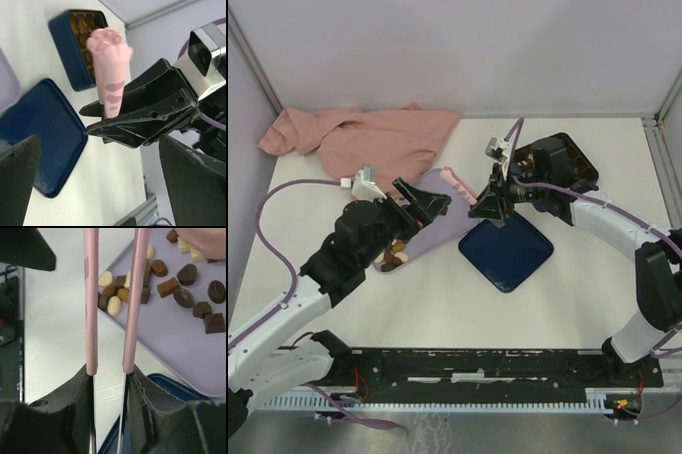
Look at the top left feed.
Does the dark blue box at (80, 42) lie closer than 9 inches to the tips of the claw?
No
